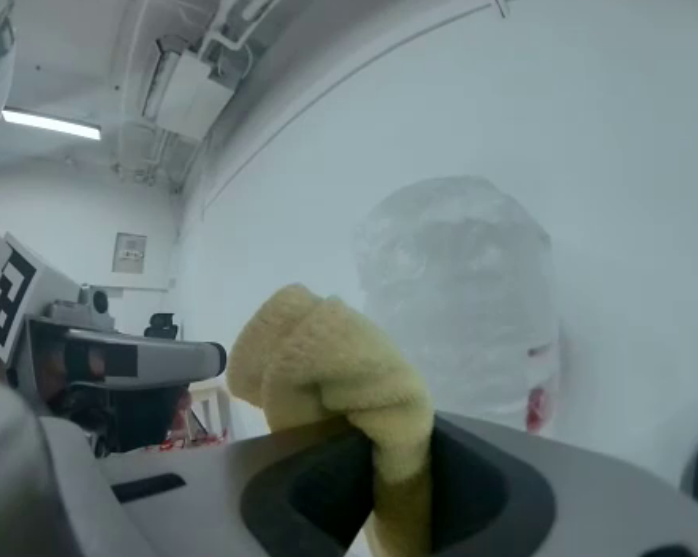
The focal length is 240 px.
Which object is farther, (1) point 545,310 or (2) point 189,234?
(2) point 189,234

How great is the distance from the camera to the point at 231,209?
57.82 inches

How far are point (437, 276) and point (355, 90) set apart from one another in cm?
88.5

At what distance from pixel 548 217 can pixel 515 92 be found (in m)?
0.324

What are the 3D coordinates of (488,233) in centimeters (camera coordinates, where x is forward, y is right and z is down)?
(21.0, 13.5, -4.7)

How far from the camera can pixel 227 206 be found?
5.090 ft

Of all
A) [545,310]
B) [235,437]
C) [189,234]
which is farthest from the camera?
[189,234]

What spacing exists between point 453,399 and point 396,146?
2.072 ft

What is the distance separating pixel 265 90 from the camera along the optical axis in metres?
1.447

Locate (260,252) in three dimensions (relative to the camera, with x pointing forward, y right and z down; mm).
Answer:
(1094, -401, -119)

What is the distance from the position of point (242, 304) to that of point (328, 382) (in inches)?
48.57

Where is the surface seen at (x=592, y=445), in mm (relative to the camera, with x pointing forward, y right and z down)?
(219, 402, 289)

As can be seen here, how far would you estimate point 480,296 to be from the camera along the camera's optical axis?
20.7cm

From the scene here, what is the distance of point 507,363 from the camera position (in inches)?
7.83

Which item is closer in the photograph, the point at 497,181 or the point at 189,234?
the point at 497,181

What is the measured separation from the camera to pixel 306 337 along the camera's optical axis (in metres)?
0.085

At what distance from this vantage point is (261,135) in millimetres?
1299

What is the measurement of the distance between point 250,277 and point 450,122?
102.1 centimetres

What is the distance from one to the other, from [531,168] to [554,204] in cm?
9.2

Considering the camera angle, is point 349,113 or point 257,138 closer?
point 349,113

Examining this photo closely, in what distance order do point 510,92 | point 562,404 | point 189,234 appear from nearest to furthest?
point 562,404 → point 510,92 → point 189,234

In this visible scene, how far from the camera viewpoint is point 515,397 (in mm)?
193

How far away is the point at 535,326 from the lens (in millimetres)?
204
